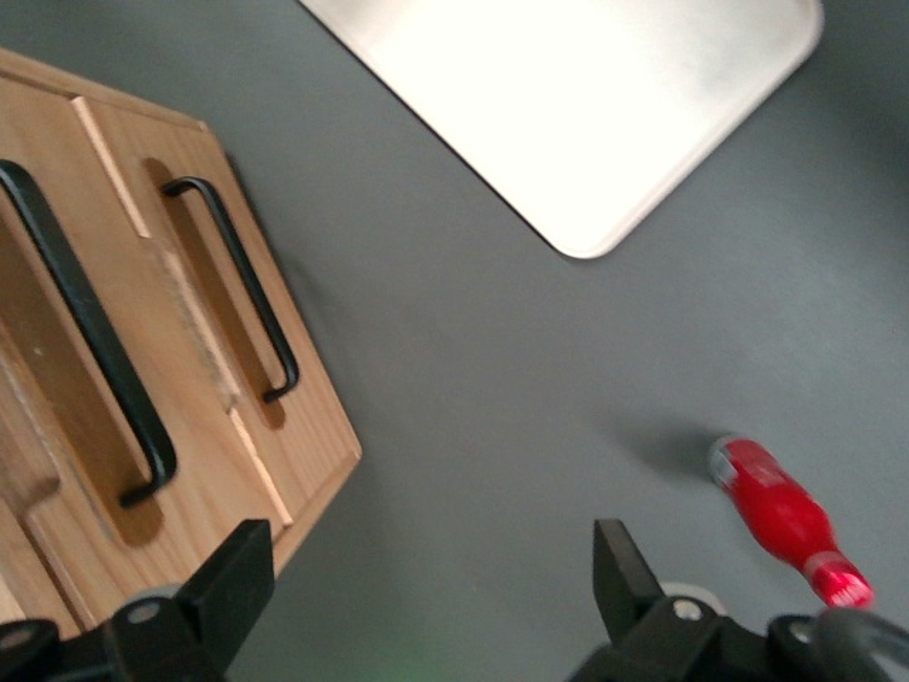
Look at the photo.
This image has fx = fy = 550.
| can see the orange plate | No. |
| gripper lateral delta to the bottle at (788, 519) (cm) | right 23.9 |
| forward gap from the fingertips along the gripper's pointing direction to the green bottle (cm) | Green bottle not found. |
